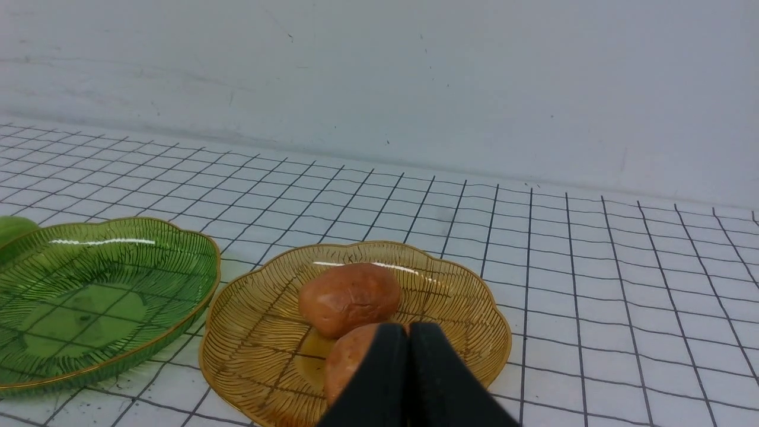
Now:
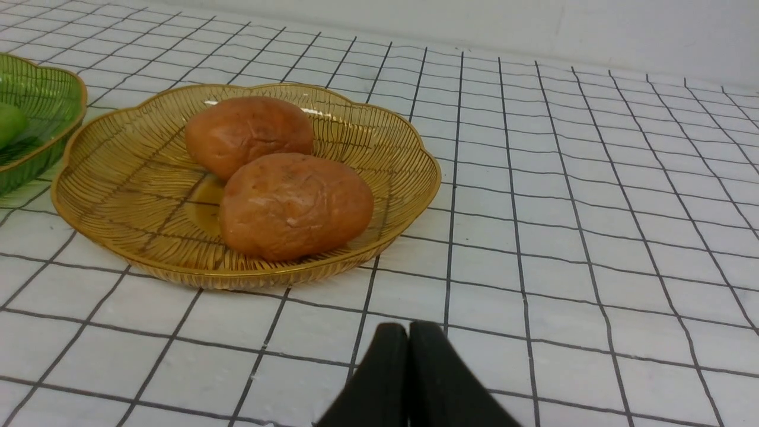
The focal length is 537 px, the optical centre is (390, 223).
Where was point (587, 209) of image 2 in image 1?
[650, 364]
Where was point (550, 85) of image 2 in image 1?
[616, 223]
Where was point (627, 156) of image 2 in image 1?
[691, 303]
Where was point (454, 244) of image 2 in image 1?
[525, 402]
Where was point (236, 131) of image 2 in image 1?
[339, 298]
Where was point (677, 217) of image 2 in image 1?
[741, 373]
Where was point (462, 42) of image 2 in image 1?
[531, 178]
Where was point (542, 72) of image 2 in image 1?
[608, 209]
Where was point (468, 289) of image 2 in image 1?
out of view
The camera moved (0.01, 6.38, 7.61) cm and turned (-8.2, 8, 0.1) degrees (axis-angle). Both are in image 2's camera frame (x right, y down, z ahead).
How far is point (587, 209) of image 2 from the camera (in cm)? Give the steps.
Same point in image 1: (650, 364)
Lens distortion: small
With the camera's turn undone = (650, 364) rotated by (8.2, -8, -0.1) degrees = (558, 279)
Shift in y = 279 - 209 = 70 px
Pixels from centre = 279 - 223 = 56 px
Depth = (focal length * move down - pixels from centre * move ahead) / shift = (537 * 6.38 - 56 * 7.61) / 70 = (3426.06 - 426.16) / 70 = 2999.9 / 70 = 42.9 cm
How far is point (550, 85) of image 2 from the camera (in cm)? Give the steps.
Same point in image 1: (616, 223)
Lens distortion: small
With the camera's turn undone = (616, 223) rotated by (8.2, -8, -0.1) degrees = (534, 147)
Shift in y = 147 - 85 = 62 px
Pixels from centre = 147 - 223 = -76 px
Depth = (focal length * move down - pixels from centre * move ahead) / shift = (537 * 6.38 - (-76) * 7.61) / 62 = (3426.06 - (-578.36)) / 62 = 4004.42 / 62 = 64.6 cm
